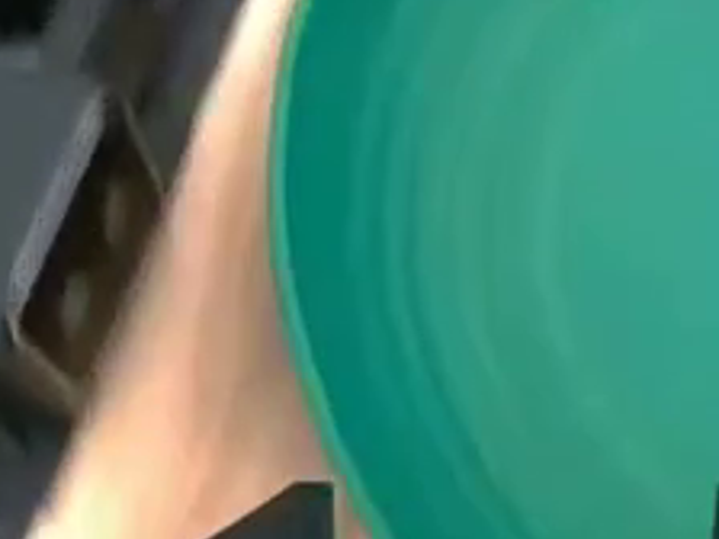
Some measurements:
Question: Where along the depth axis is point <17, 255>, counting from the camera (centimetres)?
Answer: roughly 15.0 centimetres

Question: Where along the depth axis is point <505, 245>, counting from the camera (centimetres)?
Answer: roughly 20.5 centimetres

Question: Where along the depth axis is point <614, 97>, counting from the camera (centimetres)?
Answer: roughly 21.9 centimetres

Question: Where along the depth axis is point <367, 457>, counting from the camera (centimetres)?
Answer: roughly 17.3 centimetres

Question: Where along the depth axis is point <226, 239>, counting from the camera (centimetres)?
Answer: roughly 20.5 centimetres

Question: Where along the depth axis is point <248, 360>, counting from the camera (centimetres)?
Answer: roughly 19.7 centimetres

